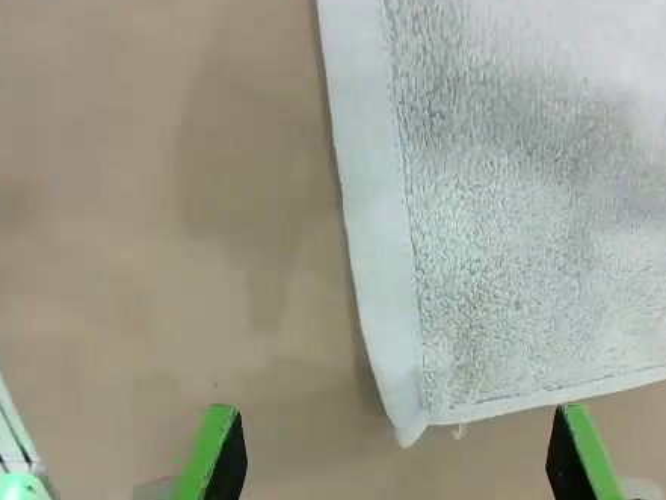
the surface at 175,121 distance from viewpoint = 0.146 m.
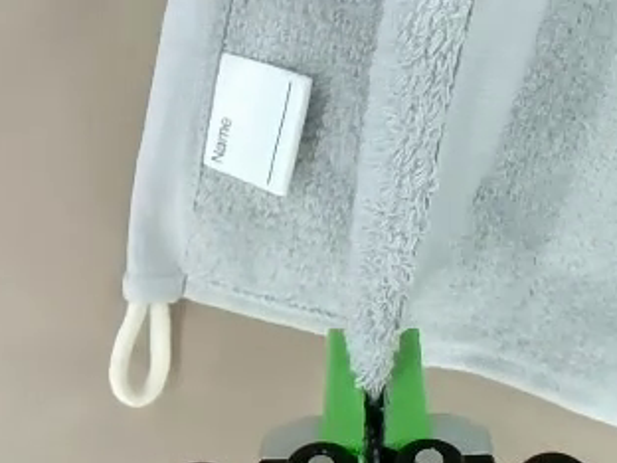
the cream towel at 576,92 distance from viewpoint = 0.169 m.
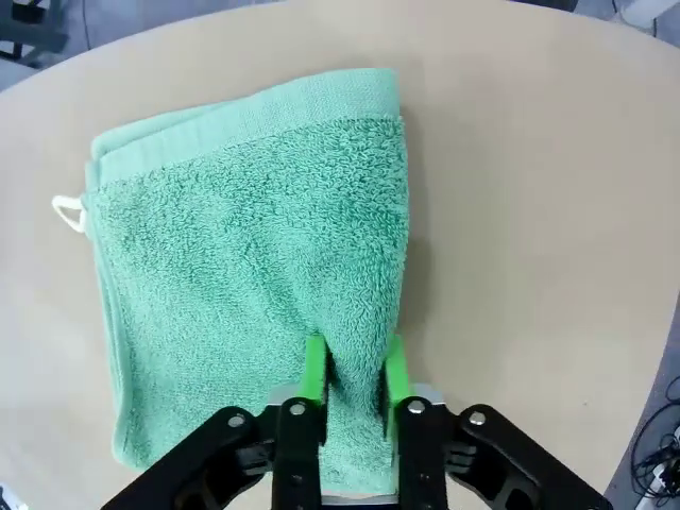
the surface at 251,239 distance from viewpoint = 0.149 m.
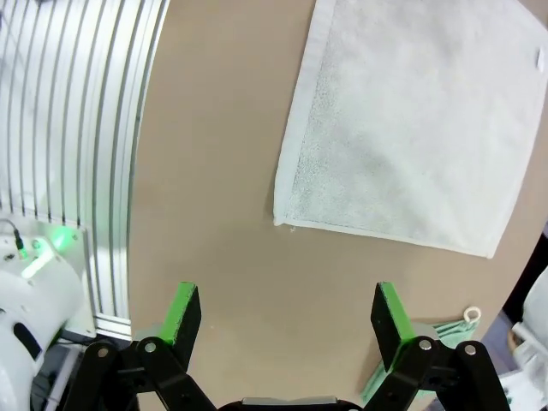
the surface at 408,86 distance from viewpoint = 0.272 m.
